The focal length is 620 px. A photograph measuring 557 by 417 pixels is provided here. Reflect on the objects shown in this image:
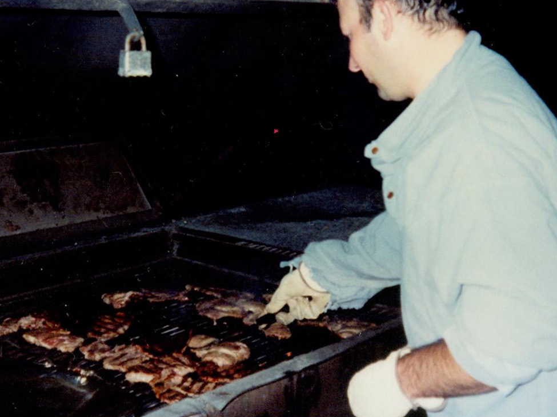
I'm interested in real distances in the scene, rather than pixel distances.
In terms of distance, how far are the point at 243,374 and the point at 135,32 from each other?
1.48 m

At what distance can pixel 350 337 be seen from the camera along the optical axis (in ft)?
8.71

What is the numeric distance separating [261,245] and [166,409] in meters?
1.72

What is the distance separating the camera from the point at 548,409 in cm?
169

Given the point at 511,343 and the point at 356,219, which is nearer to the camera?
the point at 511,343

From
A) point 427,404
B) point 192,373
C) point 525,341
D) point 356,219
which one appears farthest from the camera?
point 356,219

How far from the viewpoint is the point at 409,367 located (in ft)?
5.81

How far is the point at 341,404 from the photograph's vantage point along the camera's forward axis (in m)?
2.55

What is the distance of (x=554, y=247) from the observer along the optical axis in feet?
4.66

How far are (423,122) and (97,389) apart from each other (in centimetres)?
169

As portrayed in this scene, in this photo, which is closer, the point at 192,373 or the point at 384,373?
the point at 384,373

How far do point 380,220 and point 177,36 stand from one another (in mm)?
1423

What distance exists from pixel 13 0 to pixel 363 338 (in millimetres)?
1795

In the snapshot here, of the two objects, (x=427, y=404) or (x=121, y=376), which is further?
(x=121, y=376)

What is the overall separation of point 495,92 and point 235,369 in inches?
67.5

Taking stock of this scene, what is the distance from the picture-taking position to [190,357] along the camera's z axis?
9.41 ft

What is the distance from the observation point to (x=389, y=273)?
253cm

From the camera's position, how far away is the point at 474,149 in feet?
4.82

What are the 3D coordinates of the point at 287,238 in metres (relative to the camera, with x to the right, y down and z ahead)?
(0.06, 0.18, 3.82)

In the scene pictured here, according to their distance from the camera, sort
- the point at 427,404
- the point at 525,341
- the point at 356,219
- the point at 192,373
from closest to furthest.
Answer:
1. the point at 525,341
2. the point at 427,404
3. the point at 192,373
4. the point at 356,219

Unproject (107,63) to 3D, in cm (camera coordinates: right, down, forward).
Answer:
(-87, -75, 319)

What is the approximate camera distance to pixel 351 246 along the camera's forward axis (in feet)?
8.57

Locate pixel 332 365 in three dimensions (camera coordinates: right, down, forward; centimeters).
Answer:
(21, 60, 244)
